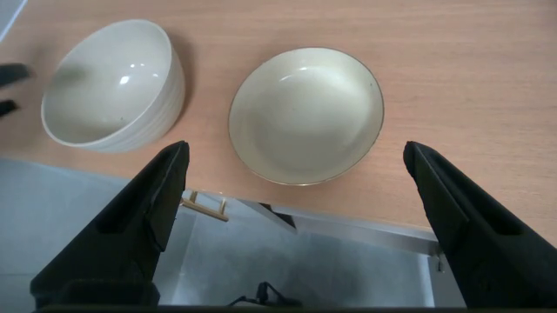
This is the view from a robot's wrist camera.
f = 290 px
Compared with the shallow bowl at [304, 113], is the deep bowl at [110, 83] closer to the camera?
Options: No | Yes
No
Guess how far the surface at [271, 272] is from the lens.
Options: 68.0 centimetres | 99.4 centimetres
99.4 centimetres
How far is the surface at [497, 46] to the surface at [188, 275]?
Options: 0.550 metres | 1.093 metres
1.093 metres
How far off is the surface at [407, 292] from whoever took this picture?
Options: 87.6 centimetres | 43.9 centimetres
87.6 centimetres
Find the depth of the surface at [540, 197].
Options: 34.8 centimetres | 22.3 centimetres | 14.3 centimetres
22.3 centimetres
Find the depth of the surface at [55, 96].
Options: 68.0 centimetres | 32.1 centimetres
32.1 centimetres
